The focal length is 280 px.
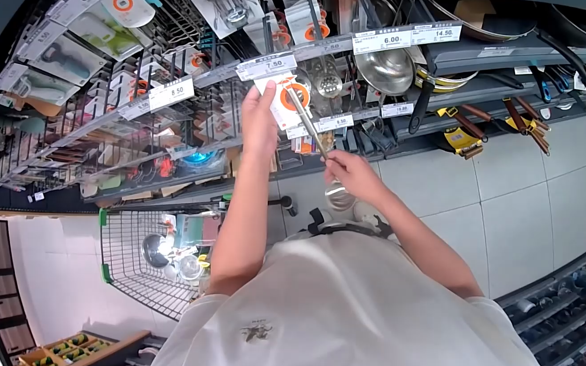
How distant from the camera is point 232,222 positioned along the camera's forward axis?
0.465m

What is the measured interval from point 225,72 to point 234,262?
12.70 inches

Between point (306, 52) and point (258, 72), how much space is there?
0.287 feet

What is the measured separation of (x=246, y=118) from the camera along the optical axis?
0.472 metres

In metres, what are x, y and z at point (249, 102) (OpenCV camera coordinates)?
(-0.079, -0.142, 0.477)

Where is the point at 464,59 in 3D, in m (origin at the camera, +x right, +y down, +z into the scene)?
(0.371, -0.263, 0.469)

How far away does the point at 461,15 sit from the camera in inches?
16.86

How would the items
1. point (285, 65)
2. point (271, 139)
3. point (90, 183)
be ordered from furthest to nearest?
point (90, 183) > point (271, 139) > point (285, 65)

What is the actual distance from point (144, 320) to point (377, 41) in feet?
8.416

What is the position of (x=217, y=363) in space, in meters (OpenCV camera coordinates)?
(-0.076, 0.174, 0.216)

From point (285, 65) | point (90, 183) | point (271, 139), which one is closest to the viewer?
point (285, 65)

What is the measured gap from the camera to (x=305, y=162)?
1466mm

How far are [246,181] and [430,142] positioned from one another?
3.872 ft

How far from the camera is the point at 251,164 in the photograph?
46.8 cm

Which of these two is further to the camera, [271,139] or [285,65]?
[271,139]

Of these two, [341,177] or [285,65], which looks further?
[341,177]

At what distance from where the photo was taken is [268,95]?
471 mm

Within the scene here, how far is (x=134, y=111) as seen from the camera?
479mm

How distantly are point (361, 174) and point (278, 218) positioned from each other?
118.3 cm

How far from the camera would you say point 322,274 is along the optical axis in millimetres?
361

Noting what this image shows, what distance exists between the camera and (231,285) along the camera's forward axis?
417 mm

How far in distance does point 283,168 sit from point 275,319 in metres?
1.243
